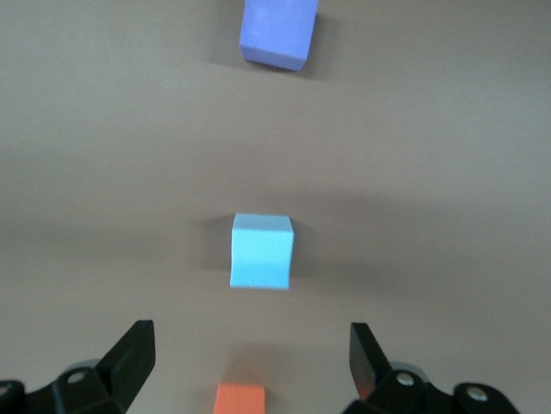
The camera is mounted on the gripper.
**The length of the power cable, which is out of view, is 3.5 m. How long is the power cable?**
3.5 m

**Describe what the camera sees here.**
Three coloured blocks sit in a rough column on a plain grey-beige surface: a darker blue one at the top, a light blue one in the middle and an orange one cut off at the bottom edge. Two black gripper fingers reach in from the lower left and lower right. Soft shadows fall around the blocks.

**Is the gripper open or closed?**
The gripper is open.

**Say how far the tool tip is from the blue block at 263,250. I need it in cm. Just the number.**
16.1

